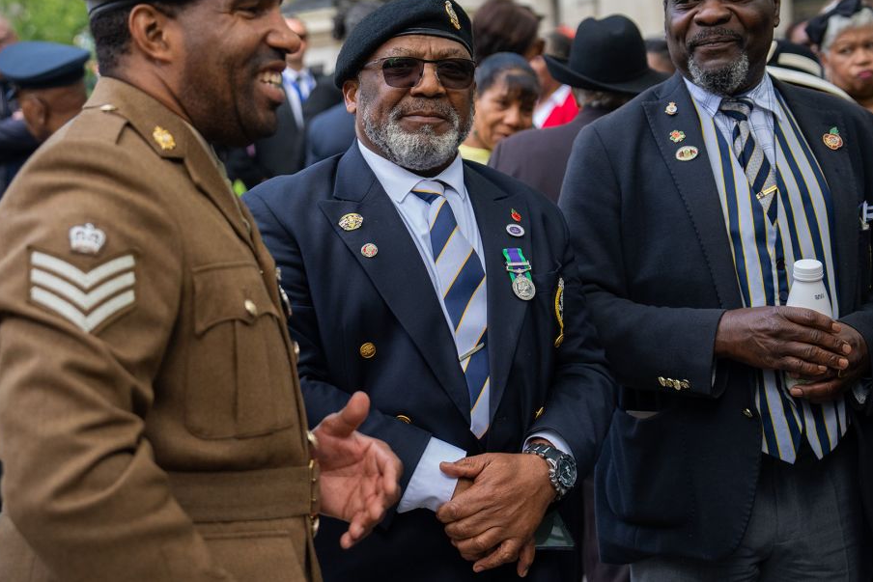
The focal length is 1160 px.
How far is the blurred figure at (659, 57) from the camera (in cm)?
641.4
